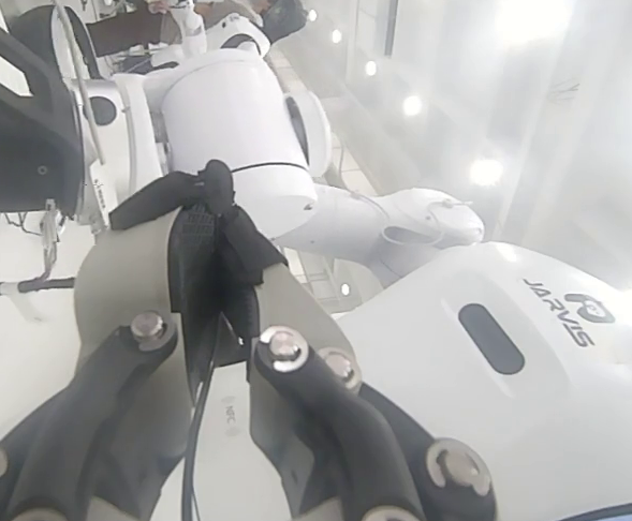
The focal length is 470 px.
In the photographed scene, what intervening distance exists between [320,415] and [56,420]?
4.2 cm

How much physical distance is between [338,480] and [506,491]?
0.352 m

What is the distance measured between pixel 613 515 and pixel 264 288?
36.4 cm

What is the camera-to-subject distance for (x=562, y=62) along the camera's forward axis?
4.496m

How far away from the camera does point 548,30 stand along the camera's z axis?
4478 millimetres

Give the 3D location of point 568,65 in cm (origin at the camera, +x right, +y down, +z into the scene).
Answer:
(206.9, -169.2, 445.9)

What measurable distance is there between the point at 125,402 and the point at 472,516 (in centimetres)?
5.5

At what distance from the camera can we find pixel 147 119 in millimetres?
210

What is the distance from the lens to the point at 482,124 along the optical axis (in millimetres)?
5267

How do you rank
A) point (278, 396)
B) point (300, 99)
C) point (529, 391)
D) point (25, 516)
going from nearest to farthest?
point (25, 516) < point (278, 396) < point (300, 99) < point (529, 391)

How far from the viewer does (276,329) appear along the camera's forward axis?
0.096m

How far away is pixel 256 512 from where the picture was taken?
368 mm

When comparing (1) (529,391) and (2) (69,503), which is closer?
(2) (69,503)

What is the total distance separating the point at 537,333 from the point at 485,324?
3.8cm

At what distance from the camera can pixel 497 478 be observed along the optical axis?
38.1 cm

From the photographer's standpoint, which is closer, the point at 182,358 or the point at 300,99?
the point at 182,358

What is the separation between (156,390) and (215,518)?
33.4 centimetres

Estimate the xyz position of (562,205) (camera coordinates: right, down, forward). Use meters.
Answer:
(2.138, -0.534, 4.819)

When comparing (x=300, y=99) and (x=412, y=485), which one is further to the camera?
(x=300, y=99)

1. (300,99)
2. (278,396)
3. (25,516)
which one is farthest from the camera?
(300,99)

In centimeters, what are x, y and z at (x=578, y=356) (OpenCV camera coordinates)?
(18.4, 6.7, 40.1)

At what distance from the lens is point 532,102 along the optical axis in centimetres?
475.6

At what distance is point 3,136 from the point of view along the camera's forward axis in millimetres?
180
